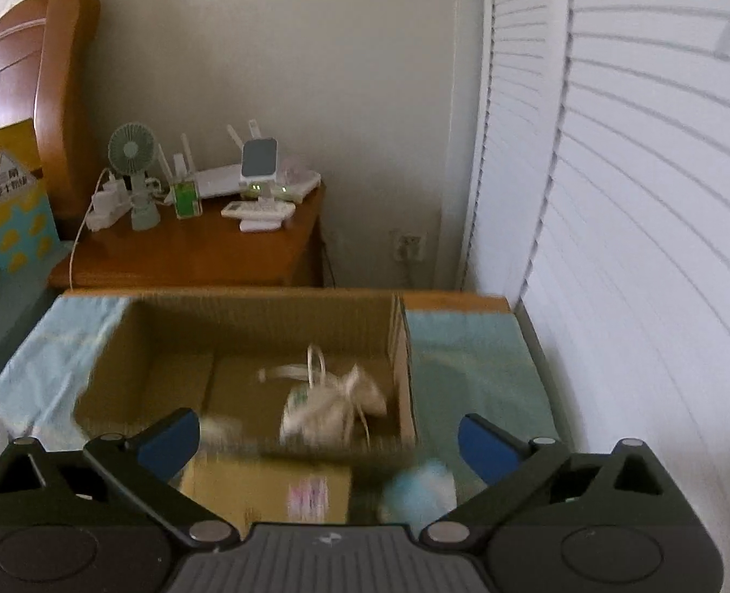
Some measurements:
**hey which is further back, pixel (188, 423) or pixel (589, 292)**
Pixel (589, 292).

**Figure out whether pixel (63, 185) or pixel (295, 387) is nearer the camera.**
Pixel (295, 387).

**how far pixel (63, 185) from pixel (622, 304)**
96.3 centimetres.

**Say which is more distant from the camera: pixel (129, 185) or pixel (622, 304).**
Pixel (129, 185).

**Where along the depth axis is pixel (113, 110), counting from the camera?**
77.7 centimetres.

